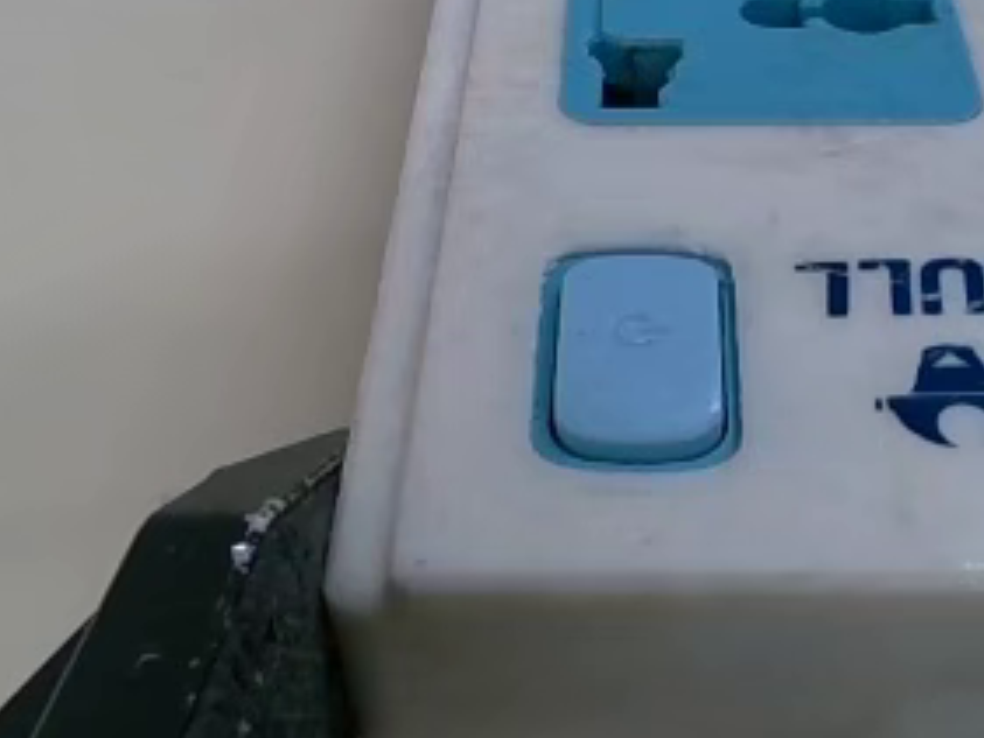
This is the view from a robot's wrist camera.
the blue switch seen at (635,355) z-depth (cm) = 8.7
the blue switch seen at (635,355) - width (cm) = 1.2
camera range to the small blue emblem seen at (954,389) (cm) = 8.6
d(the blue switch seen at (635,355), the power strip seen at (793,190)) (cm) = 2.1
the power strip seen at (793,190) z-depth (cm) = 10.0
